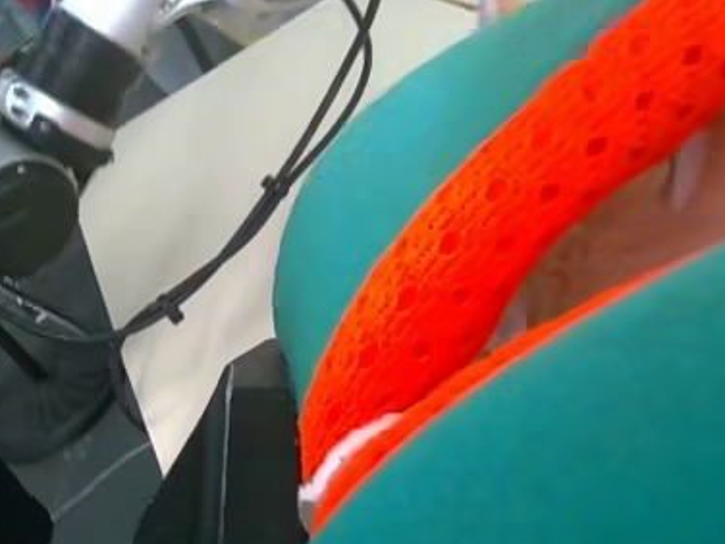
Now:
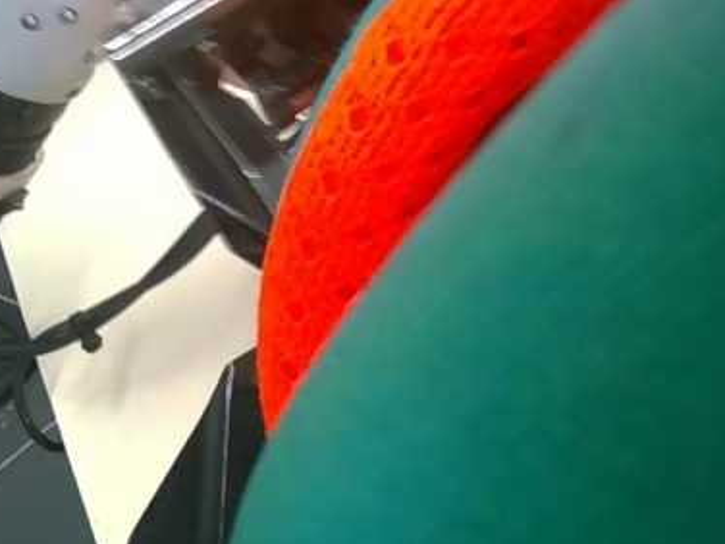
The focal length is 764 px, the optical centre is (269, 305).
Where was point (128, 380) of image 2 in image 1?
hidden
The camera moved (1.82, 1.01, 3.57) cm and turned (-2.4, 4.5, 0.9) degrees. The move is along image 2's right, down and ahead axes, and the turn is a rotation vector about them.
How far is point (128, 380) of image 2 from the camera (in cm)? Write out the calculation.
Match in image 1: hidden, so can't triangulate
Depth ≈ 33.2 cm
